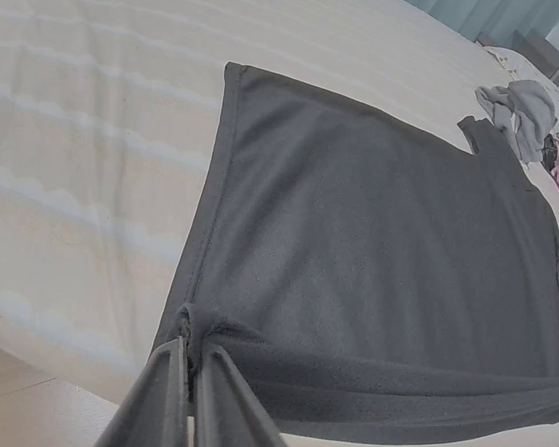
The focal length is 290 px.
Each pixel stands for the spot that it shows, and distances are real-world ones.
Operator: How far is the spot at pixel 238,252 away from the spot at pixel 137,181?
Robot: The distance is about 9.0 cm.
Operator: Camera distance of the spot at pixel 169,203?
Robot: About 19.8 cm.
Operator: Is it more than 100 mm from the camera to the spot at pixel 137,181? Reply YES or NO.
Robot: YES
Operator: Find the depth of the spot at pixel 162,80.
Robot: Its depth is about 25.6 cm.
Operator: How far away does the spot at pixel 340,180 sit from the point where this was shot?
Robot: 27.4 cm, roughly.
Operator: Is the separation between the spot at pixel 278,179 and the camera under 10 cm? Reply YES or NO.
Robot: NO
